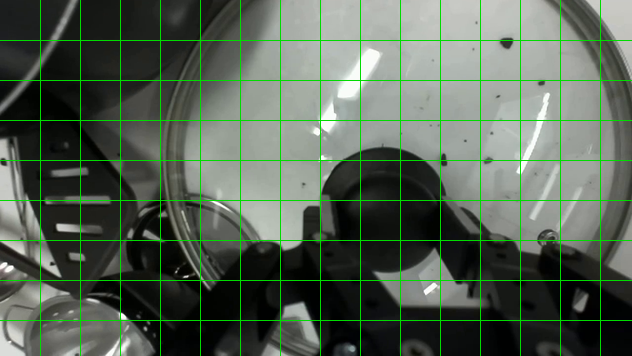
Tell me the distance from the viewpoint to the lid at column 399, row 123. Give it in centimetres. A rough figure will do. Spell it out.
Twenty centimetres.
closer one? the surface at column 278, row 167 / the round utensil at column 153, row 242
The surface at column 278, row 167.
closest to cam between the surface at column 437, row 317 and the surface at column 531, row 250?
The surface at column 437, row 317.
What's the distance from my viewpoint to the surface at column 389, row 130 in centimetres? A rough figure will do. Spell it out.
Twenty centimetres.
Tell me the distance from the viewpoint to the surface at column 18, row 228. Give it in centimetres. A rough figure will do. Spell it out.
Twenty-six centimetres.
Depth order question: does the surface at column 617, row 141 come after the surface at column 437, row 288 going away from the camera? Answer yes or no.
No.
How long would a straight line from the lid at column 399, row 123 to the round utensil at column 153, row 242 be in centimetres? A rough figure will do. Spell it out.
Eighteen centimetres.
